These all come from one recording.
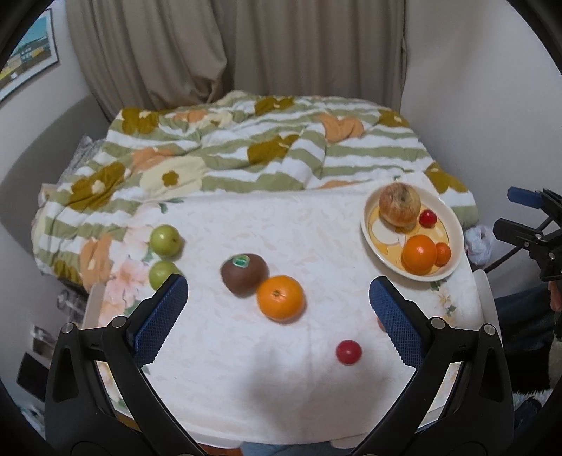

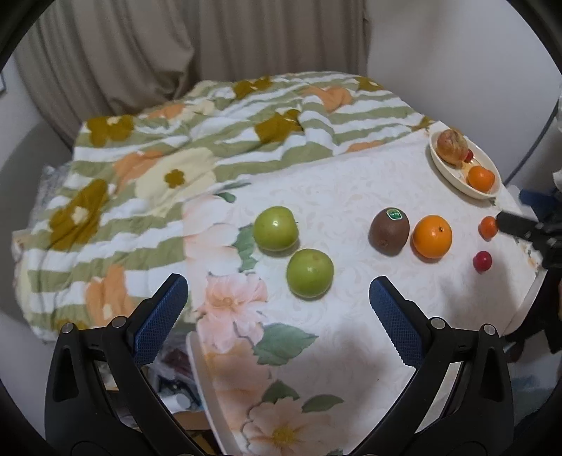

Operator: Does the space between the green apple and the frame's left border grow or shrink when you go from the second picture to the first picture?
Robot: shrink
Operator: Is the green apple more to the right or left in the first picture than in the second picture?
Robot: left
